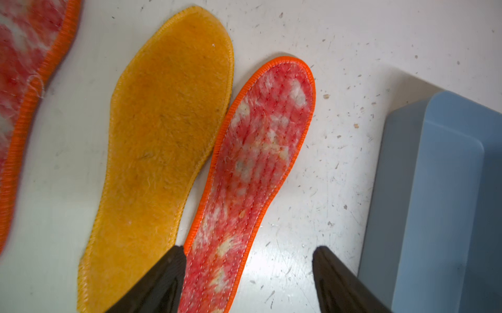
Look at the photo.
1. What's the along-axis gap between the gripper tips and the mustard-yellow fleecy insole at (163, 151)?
~6.2 centimeters.
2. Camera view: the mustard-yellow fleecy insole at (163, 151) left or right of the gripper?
Left.
